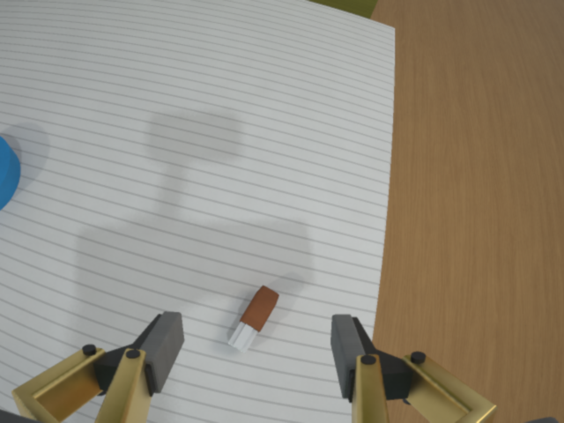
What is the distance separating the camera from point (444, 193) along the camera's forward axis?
122.2 centimetres

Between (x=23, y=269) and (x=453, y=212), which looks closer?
(x=23, y=269)

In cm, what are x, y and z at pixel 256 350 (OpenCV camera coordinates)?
(-1.6, 8.4, 21.4)

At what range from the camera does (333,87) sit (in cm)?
30.6

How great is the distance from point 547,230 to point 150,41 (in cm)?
155.2

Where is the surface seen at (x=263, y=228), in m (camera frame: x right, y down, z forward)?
(-0.012, 0.011, 0.246)

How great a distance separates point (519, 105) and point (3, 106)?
6.375 ft

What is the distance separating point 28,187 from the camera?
0.228 meters

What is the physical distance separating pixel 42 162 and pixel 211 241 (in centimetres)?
14.4

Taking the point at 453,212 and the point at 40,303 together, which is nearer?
the point at 40,303

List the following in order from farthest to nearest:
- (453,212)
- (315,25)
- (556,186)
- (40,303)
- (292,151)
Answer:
1. (556,186)
2. (453,212)
3. (315,25)
4. (292,151)
5. (40,303)

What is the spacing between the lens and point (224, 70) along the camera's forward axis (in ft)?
0.967

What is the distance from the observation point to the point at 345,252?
0.815 ft

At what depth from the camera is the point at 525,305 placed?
43.46 inches

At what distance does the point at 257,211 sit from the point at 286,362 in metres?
0.101

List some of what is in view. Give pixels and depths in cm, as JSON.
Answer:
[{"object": "plug", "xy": [254, 318], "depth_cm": 20.8}]

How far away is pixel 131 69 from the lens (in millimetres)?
282

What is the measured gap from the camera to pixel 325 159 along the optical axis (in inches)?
10.82
